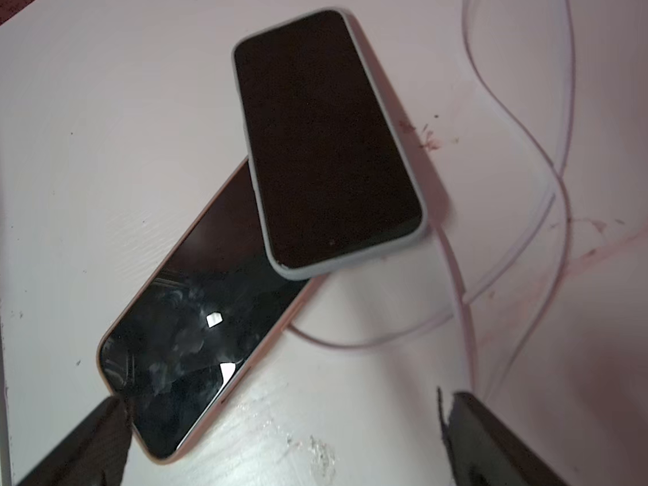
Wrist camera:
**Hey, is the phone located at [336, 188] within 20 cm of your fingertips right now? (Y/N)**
Y.

